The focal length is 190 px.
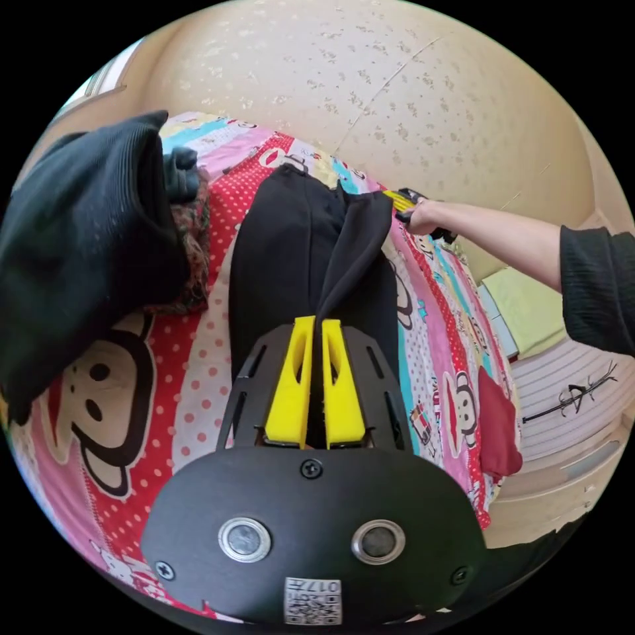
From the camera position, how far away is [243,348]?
0.519ft

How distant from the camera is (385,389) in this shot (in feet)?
0.253

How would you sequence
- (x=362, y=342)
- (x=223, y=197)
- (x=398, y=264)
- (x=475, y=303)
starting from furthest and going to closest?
(x=475, y=303) > (x=398, y=264) > (x=223, y=197) > (x=362, y=342)

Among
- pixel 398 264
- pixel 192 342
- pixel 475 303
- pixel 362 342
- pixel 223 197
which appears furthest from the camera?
pixel 475 303

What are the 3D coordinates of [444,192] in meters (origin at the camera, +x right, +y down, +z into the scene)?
(0.770, -0.816, 0.829)

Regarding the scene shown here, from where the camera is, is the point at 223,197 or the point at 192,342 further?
the point at 223,197

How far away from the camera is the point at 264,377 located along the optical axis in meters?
0.081

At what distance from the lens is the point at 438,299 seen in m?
0.479

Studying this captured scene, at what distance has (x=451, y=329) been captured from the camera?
439 millimetres

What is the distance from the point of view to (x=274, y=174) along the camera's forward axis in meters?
0.316

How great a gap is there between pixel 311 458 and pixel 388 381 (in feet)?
0.161

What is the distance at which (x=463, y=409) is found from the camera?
0.325 metres

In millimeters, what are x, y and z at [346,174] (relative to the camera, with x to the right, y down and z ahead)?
(110, -627, 628)

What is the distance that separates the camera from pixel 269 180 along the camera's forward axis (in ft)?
0.982

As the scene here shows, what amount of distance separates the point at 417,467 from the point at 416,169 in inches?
49.09

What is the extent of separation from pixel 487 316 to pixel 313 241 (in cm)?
109.9

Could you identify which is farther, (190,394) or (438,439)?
(438,439)

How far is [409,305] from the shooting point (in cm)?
36.1

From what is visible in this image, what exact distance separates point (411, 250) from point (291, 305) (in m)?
0.552

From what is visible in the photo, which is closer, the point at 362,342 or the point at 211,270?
the point at 362,342

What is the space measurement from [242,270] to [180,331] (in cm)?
9.1

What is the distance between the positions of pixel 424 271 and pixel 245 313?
56.9 centimetres

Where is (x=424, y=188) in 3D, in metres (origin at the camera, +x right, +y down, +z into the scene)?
(0.626, -0.811, 0.830)
